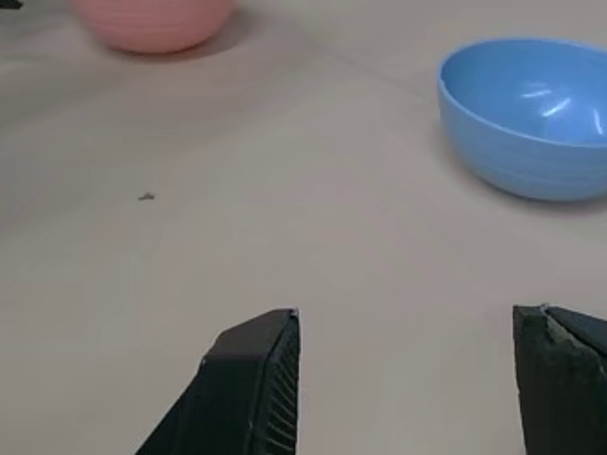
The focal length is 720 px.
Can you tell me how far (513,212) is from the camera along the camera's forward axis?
0.374 m

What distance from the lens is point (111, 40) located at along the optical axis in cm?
50.3

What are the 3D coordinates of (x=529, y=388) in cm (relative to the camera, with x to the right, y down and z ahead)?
(3.0, 2.1, 9.2)

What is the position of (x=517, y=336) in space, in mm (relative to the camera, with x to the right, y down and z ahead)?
(30, 15, 98)

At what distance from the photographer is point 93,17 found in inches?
19.11

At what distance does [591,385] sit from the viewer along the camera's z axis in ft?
0.226

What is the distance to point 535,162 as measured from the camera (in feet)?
1.152

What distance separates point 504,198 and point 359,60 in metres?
0.188

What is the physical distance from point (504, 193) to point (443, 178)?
0.115ft

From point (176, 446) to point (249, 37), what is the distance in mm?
511

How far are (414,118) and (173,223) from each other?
0.177 metres

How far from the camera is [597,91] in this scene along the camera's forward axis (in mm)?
431

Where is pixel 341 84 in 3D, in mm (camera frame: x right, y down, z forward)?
(26, -98, 492)

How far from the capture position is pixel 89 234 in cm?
35.4

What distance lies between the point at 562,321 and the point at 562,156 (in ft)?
0.925

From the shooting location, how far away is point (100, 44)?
523mm

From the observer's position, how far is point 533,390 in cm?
9.0
